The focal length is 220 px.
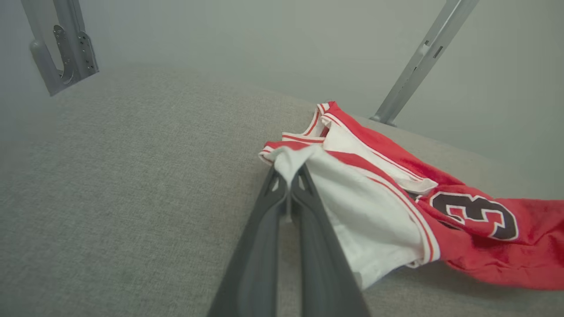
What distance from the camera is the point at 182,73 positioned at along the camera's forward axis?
362 millimetres

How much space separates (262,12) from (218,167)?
1.709ft

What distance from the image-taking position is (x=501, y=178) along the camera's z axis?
0.384 meters

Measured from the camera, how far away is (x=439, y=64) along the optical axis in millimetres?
619

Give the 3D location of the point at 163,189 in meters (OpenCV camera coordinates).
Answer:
(-0.104, 0.034, 0.190)

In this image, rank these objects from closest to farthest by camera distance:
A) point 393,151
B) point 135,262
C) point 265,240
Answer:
point 265,240, point 135,262, point 393,151

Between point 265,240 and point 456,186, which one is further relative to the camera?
point 456,186

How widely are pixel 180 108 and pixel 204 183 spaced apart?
0.130 m

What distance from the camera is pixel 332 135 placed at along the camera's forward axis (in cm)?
27.3

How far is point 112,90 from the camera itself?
0.285 meters

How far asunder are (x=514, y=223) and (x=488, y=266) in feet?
0.225

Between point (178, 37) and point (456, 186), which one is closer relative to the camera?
point (456, 186)

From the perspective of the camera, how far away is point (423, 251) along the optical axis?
0.440ft

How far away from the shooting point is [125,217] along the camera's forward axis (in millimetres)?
166

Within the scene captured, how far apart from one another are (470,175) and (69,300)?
509 mm

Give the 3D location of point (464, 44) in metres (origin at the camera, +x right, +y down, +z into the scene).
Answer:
(0.512, -0.300, 0.578)

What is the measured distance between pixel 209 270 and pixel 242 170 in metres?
0.099

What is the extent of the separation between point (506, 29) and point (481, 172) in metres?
0.470

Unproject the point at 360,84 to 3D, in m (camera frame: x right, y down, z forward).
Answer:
(0.251, -0.211, 0.678)

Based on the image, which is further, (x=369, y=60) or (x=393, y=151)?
(x=369, y=60)

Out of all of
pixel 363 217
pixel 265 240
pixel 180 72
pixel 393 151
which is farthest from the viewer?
pixel 180 72

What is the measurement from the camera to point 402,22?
1.835 feet

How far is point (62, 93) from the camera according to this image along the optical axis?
26.7 cm
